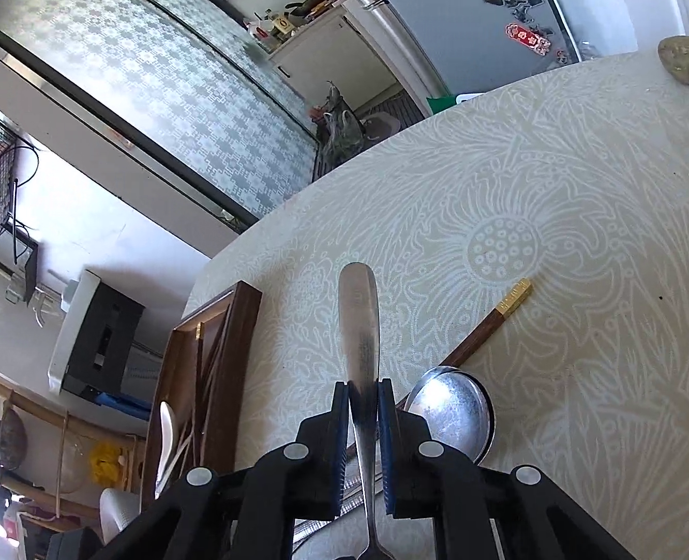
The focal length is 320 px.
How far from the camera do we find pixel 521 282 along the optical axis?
0.479 ft

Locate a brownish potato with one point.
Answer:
(687,59)

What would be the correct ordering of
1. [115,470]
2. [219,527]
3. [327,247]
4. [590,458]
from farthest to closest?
[115,470]
[327,247]
[590,458]
[219,527]

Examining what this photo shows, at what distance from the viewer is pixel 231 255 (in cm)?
44.8

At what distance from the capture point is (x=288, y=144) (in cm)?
145.3

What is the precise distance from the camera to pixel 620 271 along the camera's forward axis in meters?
0.11

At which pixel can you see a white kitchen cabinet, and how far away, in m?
[322, 50], 1.578 m

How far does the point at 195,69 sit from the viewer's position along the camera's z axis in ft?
3.49

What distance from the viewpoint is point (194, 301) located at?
470 millimetres

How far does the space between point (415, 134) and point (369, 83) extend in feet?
6.08

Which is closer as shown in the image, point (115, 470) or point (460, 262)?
point (460, 262)

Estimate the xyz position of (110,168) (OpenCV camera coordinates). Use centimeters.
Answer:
(-57.3, -28.3, 58.7)

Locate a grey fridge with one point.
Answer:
(472,25)

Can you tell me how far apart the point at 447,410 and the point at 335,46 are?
6.792 ft

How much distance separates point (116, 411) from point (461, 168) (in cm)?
141.6

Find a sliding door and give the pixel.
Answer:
[156, 71]

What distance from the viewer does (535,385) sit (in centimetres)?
11.9

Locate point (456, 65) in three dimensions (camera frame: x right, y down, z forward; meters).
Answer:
(0.250, -0.510, 0.587)

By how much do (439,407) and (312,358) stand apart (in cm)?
12.1

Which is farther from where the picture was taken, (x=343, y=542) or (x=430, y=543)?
(x=343, y=542)

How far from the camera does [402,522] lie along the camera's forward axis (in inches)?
4.79
